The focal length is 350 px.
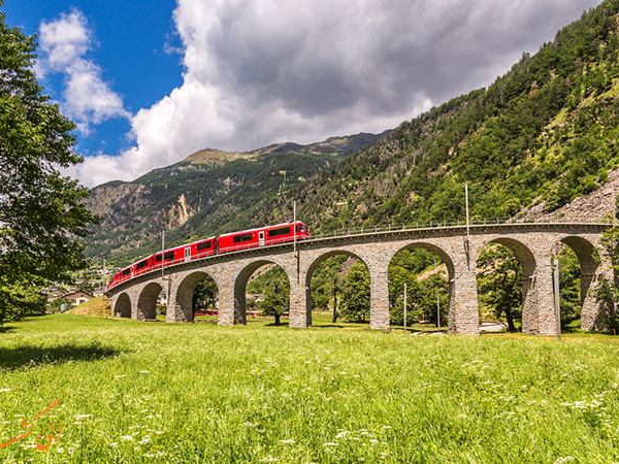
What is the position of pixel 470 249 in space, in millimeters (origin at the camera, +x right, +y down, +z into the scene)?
(15328, 1613, 32522)

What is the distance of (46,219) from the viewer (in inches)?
419

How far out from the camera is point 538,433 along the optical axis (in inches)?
139

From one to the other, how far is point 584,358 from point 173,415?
10.7 meters

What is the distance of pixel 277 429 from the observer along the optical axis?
160 inches

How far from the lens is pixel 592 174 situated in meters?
68.7

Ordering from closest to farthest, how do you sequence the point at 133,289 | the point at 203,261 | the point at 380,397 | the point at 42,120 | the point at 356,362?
1. the point at 380,397
2. the point at 356,362
3. the point at 42,120
4. the point at 203,261
5. the point at 133,289

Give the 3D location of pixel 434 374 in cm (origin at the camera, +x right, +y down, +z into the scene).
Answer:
(257, 292, 703)

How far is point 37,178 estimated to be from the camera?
35.3 feet

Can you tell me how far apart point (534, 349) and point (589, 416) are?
9389 mm

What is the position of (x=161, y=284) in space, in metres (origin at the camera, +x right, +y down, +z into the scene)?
(-20.51, 7.23, 48.51)

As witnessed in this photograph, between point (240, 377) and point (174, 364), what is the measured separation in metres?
2.70

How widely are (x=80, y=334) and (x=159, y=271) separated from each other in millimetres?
30373

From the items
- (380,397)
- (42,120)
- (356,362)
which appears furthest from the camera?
(42,120)

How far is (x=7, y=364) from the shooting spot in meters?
9.65

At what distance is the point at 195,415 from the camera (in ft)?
15.2

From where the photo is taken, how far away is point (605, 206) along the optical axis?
58.3 meters

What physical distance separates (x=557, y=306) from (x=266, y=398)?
20.8m

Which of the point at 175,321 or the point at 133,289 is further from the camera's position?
the point at 133,289

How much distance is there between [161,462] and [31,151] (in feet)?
34.3

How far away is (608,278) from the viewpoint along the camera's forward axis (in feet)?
108

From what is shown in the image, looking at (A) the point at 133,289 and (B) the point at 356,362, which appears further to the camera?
(A) the point at 133,289

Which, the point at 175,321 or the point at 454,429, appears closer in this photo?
the point at 454,429
